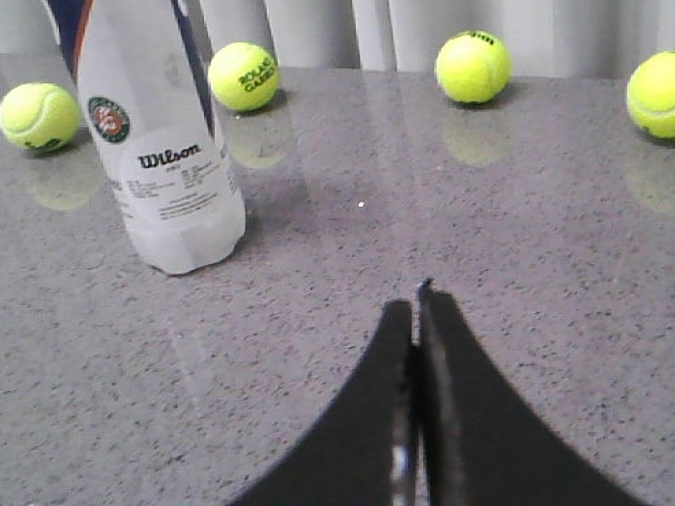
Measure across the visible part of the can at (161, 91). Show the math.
Actual size ~ 6.9 cm
Opposite edges: (85, 119), (204, 77)
Apparent size = sqrt((204 - 85)**2 + (119 - 77)**2) = 126 px
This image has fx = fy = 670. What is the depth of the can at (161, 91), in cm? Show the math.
Depth = focal length * actual size / apparent size = 670 * 6.9 / 126 = 36.7 cm
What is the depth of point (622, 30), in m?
0.649
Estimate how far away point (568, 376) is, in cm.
32.9
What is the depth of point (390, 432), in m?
0.074
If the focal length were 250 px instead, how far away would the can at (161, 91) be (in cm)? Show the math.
Depth = focal length * actual size / apparent size = 250 * 6.9 / 126 = 13.7 cm
